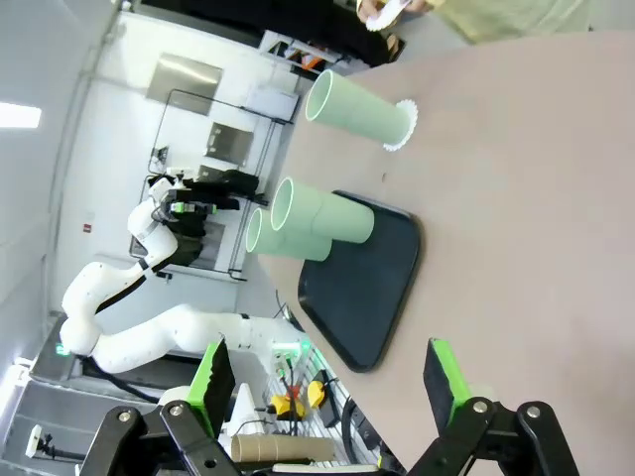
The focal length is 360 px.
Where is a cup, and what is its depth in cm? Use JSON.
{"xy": [310, 210], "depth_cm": 53.9}
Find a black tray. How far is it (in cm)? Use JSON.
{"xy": [351, 293], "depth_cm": 62.3}
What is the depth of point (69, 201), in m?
3.480
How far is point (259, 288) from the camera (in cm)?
383.9
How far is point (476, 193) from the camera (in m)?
0.416
